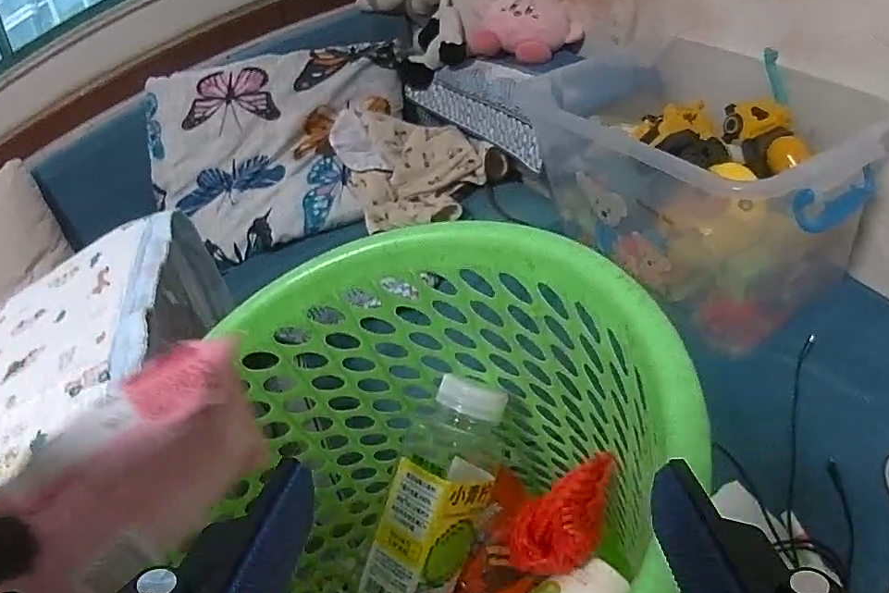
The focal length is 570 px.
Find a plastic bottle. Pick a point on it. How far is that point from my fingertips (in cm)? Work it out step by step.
Where the fingertips would meet: pixel (486, 477), depth ≈ 12.9 cm
Plastic bottle: pixel (454, 455), depth ≈ 32.4 cm
Forward = object depth - fingertip depth = 32.4 - 12.9 = 19.5 cm
Right of the fingertips ≈ -1.7 cm
Down from the fingertips ≈ 4.2 cm
Total distance = sqrt(forward^2 + right^2 + down^2) = sqrt(19.5^2 + (-1.7)^2 + 4.2^2) = 20.0 cm
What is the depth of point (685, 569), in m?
0.092
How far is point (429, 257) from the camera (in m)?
0.297
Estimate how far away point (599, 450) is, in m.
0.318
